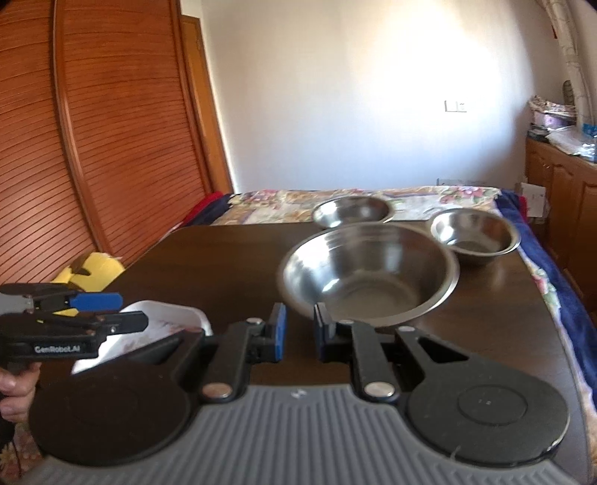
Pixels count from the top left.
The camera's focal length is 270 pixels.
Estimate the camera's range to the spot at (425, 140). I need it in m. Leave out the unit. 1.79
How far off is the spot at (175, 341) from whoever took this picture? I need it in m. Leave out the unit. 0.08
Depth to the spot at (487, 52), please. I need it in m. Leave out the unit. 1.26
